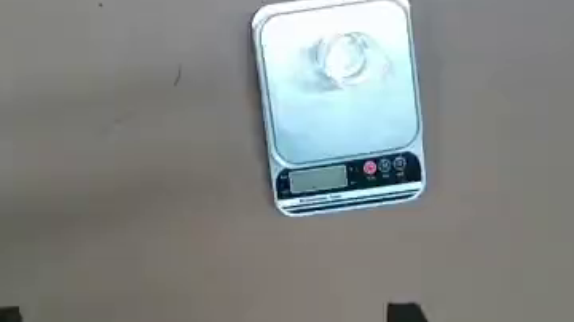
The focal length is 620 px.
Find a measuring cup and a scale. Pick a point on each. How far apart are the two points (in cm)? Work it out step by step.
Measuring cup: pixel (346, 59), depth ≈ 56.0 cm
Scale: pixel (313, 121), depth ≈ 57.2 cm
Difference in the image plane ≈ 6.4 cm
Depth difference = 57.2 − 56.0 = 1.2 cm
Distance = √(difference in the image plane² + depth difference²) = √(6.4² + 1.2²) = 6.5 cm
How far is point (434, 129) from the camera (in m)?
0.606
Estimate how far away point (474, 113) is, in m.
0.606
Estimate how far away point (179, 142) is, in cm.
60.0
